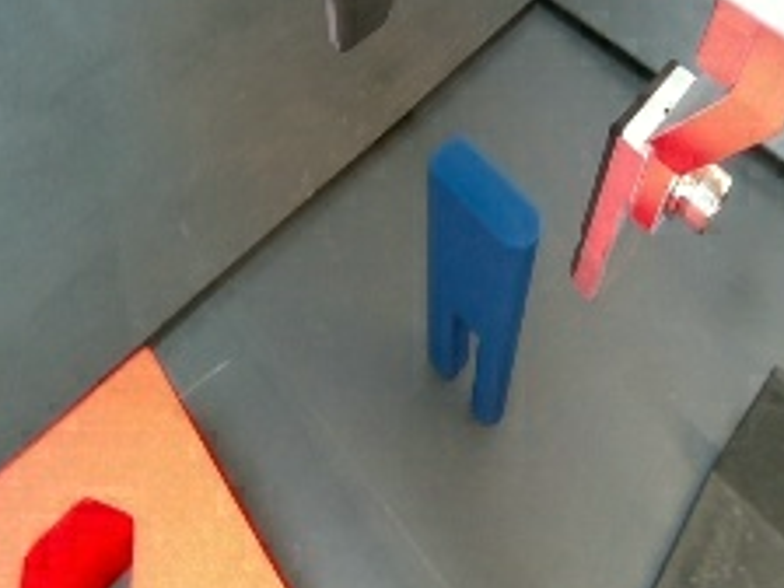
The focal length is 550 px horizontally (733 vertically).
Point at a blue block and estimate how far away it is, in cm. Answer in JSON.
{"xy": [484, 229], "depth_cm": 16.7}
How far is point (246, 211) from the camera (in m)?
0.27
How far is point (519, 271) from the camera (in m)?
0.17
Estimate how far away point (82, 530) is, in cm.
17.8
